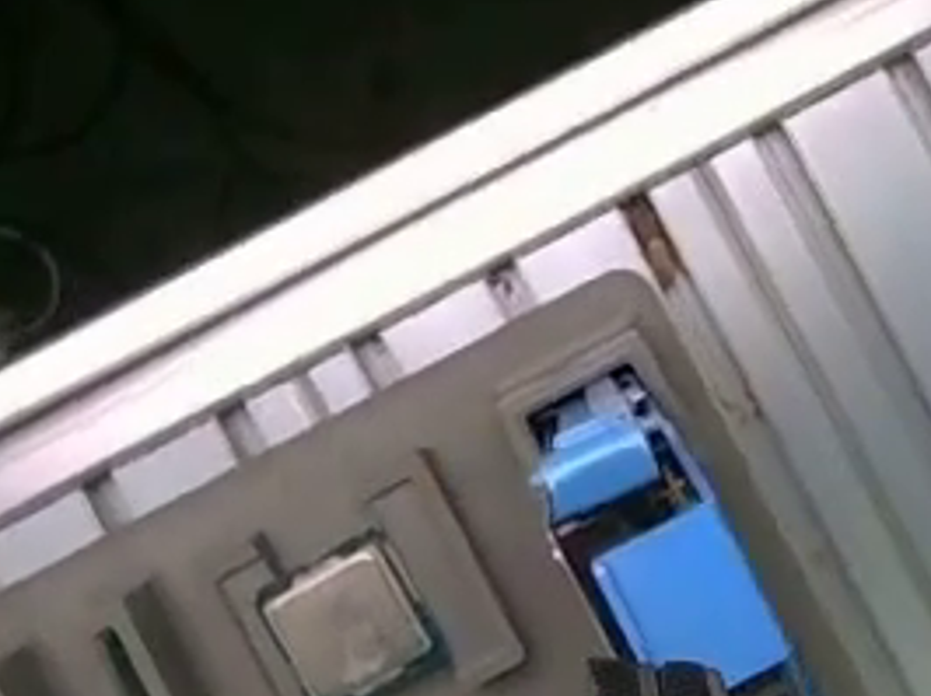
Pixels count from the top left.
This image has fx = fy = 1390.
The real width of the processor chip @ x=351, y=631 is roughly 34 mm.
